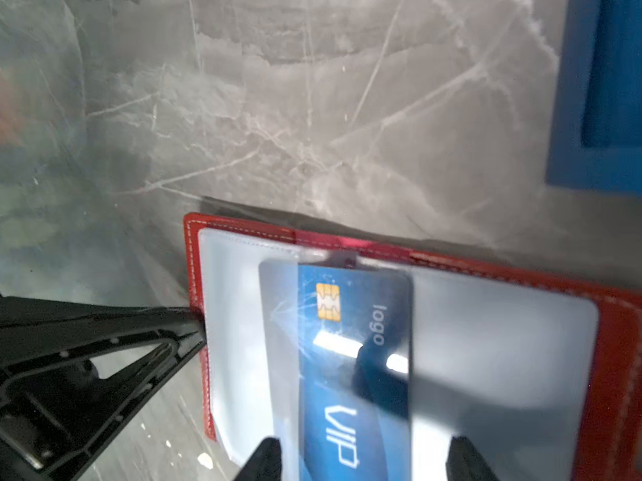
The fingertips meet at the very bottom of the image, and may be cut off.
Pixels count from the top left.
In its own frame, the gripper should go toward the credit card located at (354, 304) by 1 mm to the right and 26 mm up.
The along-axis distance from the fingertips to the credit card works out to 32 mm.
